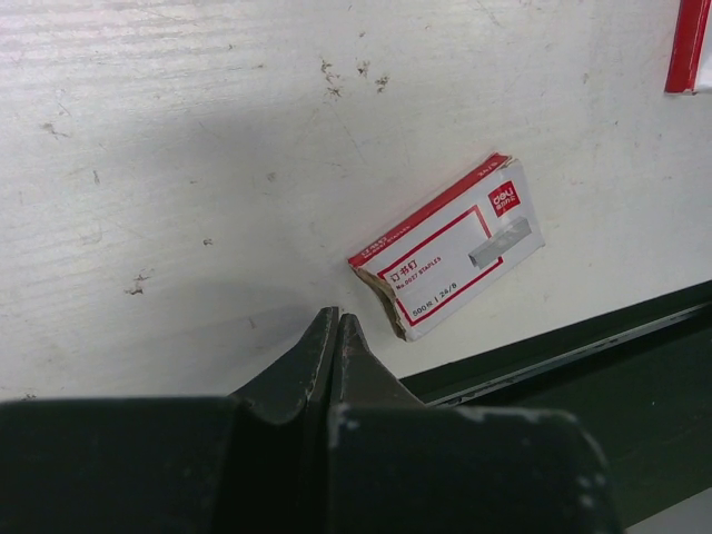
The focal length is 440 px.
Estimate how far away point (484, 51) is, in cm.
14.6
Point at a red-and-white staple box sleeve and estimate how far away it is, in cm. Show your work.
Location: (451, 258)
Opposite edges: (381, 300), (529, 193)
Span in pixels = √((529 - 381)² + (300 - 193)²) = 183 px
Real span ≈ 6.5 cm
Distance = focal length × real span / span in pixels = 440 × 6.5 / 183 = 15.6 cm
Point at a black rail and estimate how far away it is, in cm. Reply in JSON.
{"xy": [577, 345], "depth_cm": 21.7}
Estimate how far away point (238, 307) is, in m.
0.149
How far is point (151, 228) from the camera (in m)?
0.132
